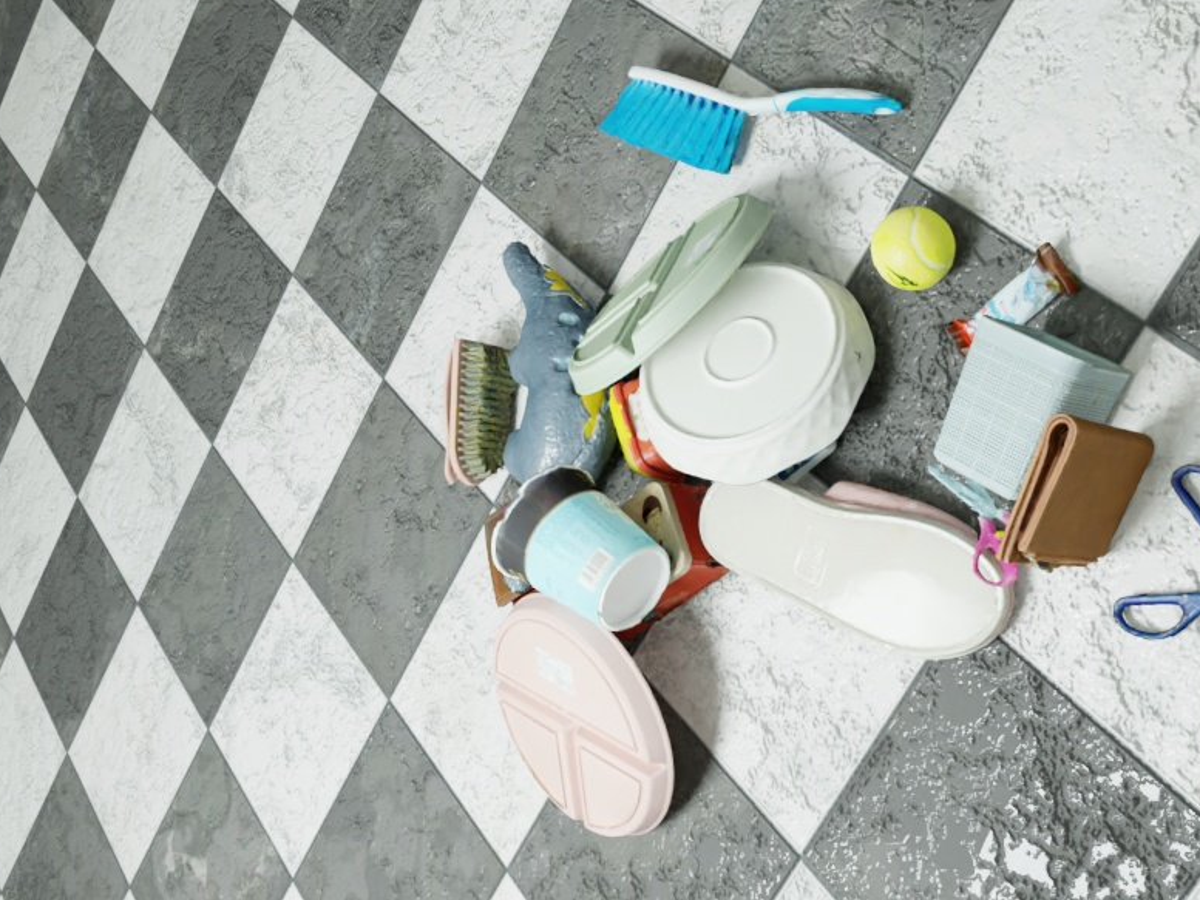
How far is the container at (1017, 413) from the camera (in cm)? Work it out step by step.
Edges: (1060, 339), (991, 493)
Actual size ≈ 12.1 cm
Size in pixels = √((1060 - 991)² + (493 - 339)²) = 169 px
Focal length ≈ 1420 px
Depth = focal length · actual size / size in pixels = 1420 · 12.1 / 169 = 101.7 cm
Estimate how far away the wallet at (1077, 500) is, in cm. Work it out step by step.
Edges: (1105, 424), (1047, 568)
Actual size ≈ 10.4 cm
Size in pixels = √((1105 - 1047)² + (568 - 424)²) = 155 px
Depth = focal length · actual size / size in pixels = 1420 · 10.4 / 155 = 95.3 cm
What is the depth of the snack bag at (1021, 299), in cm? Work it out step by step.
Edges: (954, 343), (1065, 263)
Actual size ≈ 10.3 cm
Size in pixels = √((1065 - 954)² + (343 - 263)²) = 137 px
Depth = focal length · actual size / size in pixels = 1420 · 10.3 / 137 = 106.8 cm
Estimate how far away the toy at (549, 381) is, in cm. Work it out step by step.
Edges: (523, 243), (523, 486)
Actual size ≈ 22.6 cm
Size in pixels = 486 - 243 = 243 px
Depth = focal length · actual size / size in pixels = 1420 · 22.6 / 243 = 132.1 cm
